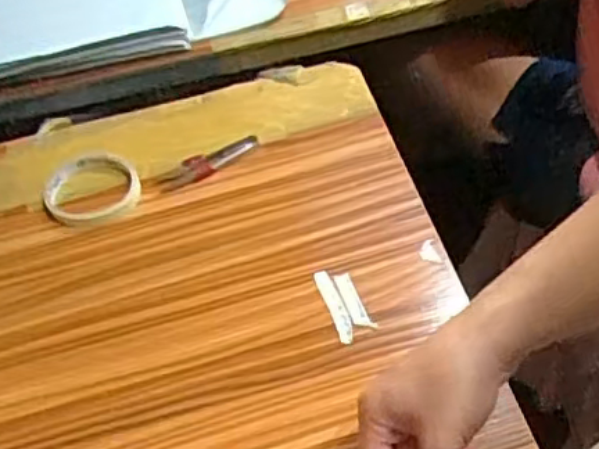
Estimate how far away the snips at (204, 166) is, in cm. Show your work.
Endpoints: (161, 181), (259, 144)
Actual size ≈ 10.0 cm
Apparent size = √((259 − 161)² + (181 − 144)²) = 105 px
Focal length ≈ 800 px
Distance from the camera = focal length × actual size ÷ apparent size = 800 × 10.0 ÷ 105 = 76.2 cm
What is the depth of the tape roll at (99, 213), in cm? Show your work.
Endpoints: (44, 189), (142, 189)
Actual size ≈ 9.0 cm
Apparent size = 142 − 44 = 98 px
Distance from the camera = focal length × actual size ÷ apparent size = 800 × 9.0 ÷ 98 = 73.5 cm
